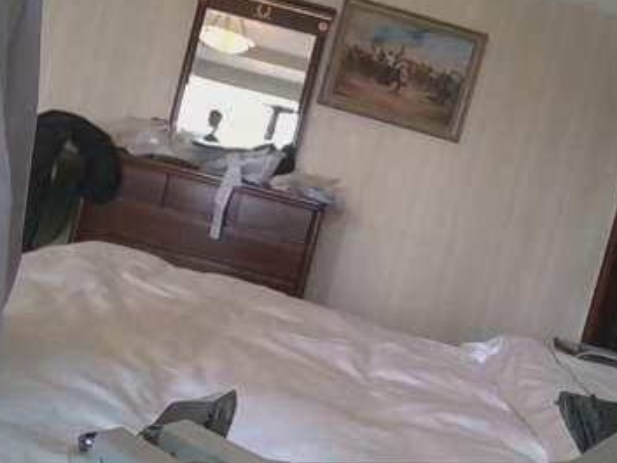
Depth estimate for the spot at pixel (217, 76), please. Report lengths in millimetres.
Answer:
3789 mm.
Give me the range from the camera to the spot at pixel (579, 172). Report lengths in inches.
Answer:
148.0 in.
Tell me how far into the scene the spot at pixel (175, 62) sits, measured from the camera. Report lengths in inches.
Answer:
151.7 in.
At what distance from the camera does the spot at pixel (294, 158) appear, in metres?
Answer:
3.761 m.
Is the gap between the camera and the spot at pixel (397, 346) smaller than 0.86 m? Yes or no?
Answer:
No.
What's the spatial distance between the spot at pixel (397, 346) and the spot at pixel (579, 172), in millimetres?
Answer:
2603 mm.
